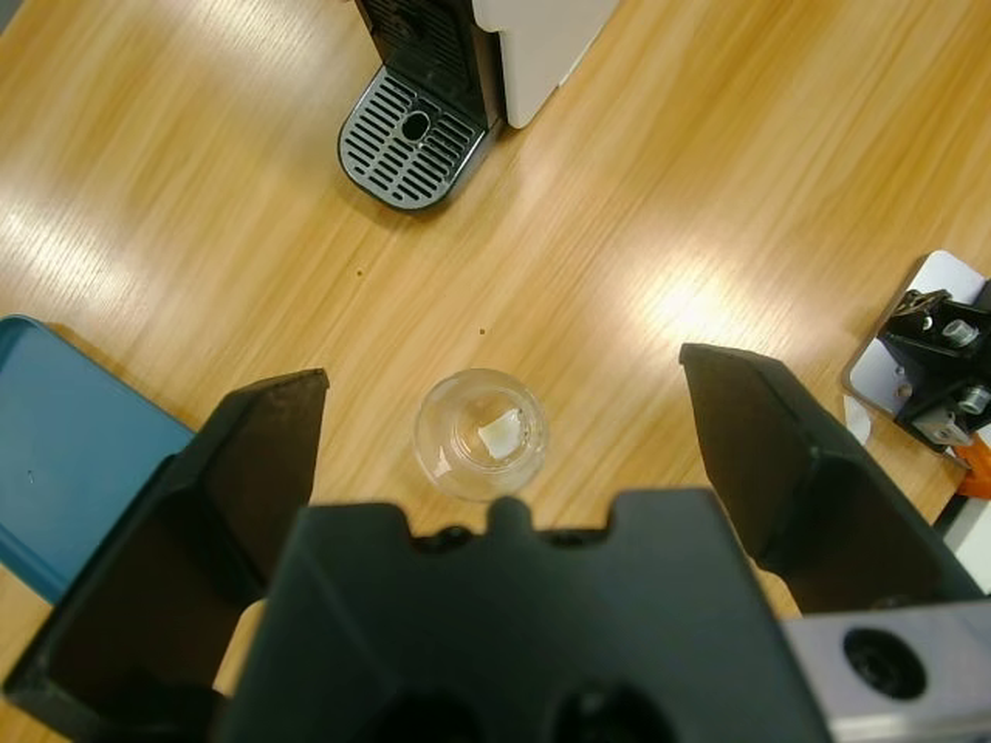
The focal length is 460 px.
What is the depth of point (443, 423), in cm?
32.2
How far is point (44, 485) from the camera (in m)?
0.34
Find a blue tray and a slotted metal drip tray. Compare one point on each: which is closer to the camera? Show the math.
Blue tray: at (84, 440), depth ≈ 34.1 cm
Slotted metal drip tray: at (404, 146), depth ≈ 29.9 cm
Comparison: 29.9 < 34.1
Answer: slotted metal drip tray
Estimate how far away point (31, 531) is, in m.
0.34
